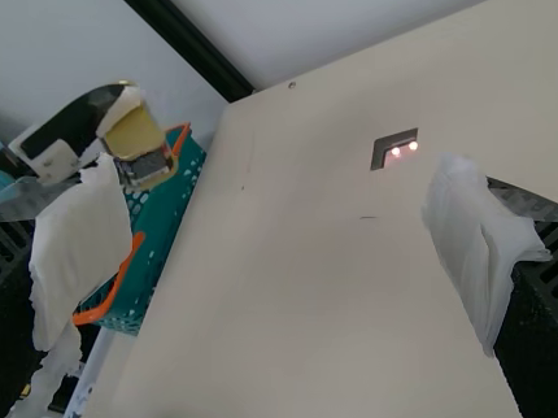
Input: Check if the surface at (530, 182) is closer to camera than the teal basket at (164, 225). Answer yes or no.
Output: Yes
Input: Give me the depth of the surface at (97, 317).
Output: About 78 centimetres
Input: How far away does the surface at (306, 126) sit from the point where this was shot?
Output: About 77 centimetres
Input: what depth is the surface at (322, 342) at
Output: About 54 centimetres
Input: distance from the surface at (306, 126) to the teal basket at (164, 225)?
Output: About 28 centimetres
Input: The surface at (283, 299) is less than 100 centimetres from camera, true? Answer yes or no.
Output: Yes
